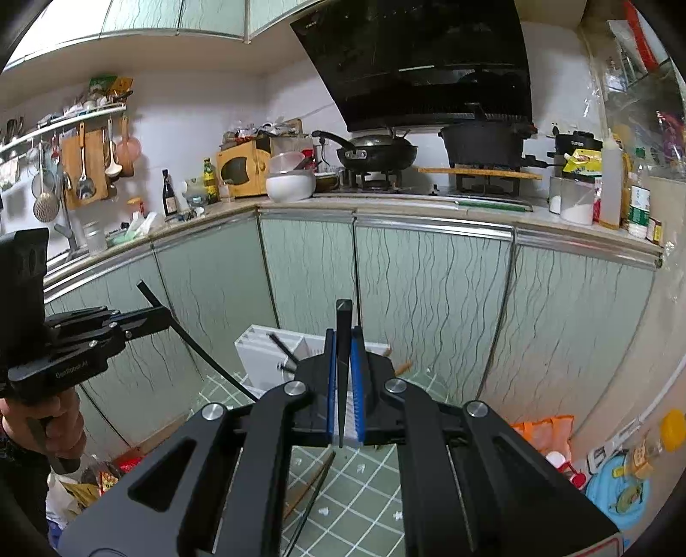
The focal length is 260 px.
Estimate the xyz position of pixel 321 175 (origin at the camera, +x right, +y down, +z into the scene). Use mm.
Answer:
(-75, -396, 1014)

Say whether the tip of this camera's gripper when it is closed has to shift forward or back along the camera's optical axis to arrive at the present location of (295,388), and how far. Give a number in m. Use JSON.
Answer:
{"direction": "back", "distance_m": 0.051}

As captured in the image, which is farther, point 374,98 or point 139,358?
point 374,98

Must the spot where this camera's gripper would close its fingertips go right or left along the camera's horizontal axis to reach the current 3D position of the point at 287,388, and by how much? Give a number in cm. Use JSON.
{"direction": "left", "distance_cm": 1.8}

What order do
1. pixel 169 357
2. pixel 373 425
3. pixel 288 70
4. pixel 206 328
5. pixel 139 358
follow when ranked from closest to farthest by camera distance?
pixel 373 425 → pixel 139 358 → pixel 169 357 → pixel 206 328 → pixel 288 70

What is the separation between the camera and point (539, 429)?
466 millimetres

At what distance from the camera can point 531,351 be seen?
1.773 feet

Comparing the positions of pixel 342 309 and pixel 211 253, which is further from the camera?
pixel 211 253

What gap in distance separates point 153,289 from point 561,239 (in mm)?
1133

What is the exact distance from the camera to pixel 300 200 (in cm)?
89.0

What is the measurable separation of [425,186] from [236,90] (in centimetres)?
130.6

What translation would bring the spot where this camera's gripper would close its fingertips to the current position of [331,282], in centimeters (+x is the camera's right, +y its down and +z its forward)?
(-3.1, -0.7, 76.6)

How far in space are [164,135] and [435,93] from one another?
1.324 m

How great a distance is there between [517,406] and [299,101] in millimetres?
1816

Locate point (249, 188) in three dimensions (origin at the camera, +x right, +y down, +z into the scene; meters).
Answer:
(-0.451, -0.427, 1.214)

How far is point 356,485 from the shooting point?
0.314 metres

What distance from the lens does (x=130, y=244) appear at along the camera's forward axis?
611 mm

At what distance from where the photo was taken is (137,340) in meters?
0.659

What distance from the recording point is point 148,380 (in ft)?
2.265

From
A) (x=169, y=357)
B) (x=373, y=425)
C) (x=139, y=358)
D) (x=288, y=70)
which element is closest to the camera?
(x=373, y=425)

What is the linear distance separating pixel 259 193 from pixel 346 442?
3.716 ft

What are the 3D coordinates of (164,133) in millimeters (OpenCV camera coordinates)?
(-929, -740, 1017)

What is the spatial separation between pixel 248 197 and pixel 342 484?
1.273 metres

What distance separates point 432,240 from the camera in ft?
2.092

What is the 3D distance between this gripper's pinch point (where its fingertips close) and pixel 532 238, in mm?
556

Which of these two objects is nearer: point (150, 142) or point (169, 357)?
point (169, 357)

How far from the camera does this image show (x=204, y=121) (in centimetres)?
118.7
